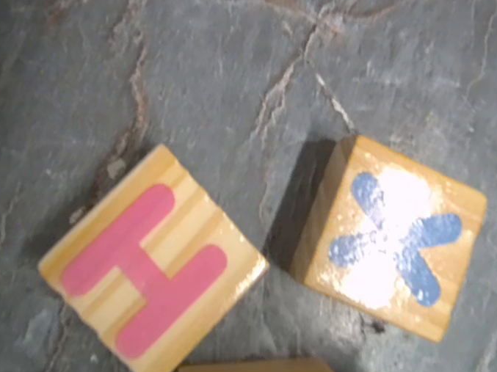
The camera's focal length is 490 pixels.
**How wide is the wooden block @ (156, 263) where the fingers would close on it?
A: 4.0 inches
B: 2.1 inches
C: 1.1 inches
D: 0.6 inches**
C: 1.1 inches

**Tell me the distance between the camera and the wooden block @ (156, 263).
A: 4.9 inches
B: 3.4 inches**
B: 3.4 inches

